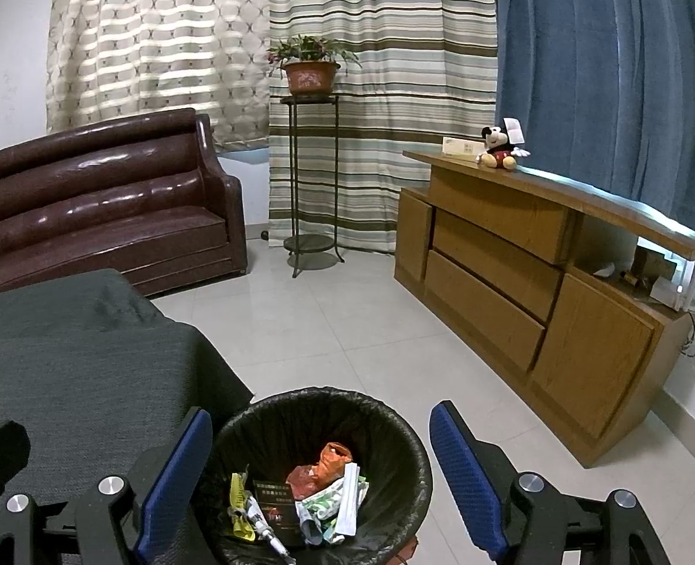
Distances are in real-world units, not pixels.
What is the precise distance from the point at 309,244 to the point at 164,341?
5.509 ft

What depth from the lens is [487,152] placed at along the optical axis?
118.7 centimetres

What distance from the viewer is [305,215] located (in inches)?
84.62

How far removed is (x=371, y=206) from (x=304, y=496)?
185.0 centimetres

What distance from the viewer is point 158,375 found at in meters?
0.28

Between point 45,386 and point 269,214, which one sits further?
point 269,214

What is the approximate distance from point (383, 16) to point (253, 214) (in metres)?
1.54

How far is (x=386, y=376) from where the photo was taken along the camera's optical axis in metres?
1.18

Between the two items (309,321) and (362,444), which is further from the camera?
(309,321)

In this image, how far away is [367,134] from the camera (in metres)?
1.93

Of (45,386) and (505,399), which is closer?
(45,386)

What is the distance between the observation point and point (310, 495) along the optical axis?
1.279 ft

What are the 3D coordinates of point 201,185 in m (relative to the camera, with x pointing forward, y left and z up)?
(1.951, 0.847, 0.594)

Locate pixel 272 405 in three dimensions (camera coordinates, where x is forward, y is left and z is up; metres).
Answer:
(0.400, 0.087, -0.144)

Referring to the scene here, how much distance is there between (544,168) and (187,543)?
5.541 feet

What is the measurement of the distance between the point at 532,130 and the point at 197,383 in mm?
1645

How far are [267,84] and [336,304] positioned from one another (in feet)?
4.90

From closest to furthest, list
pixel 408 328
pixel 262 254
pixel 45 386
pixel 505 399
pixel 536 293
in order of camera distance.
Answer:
1. pixel 45 386
2. pixel 536 293
3. pixel 505 399
4. pixel 408 328
5. pixel 262 254

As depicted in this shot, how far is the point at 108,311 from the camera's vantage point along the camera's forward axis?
17.21 inches

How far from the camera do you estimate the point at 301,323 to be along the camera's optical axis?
1.48 m

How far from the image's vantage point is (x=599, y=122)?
40.80 inches

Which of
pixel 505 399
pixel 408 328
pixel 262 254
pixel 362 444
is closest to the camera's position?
pixel 362 444

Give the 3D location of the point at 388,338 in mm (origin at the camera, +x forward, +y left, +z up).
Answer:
(1396, -163, -217)
